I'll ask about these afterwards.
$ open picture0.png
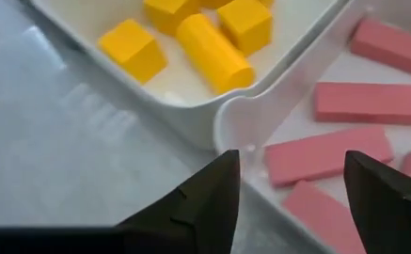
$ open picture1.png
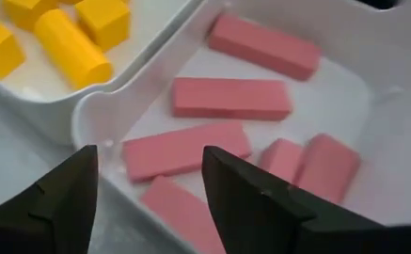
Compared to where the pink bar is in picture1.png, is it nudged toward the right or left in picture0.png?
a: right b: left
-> a
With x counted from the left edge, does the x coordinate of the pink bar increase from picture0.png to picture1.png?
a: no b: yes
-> a
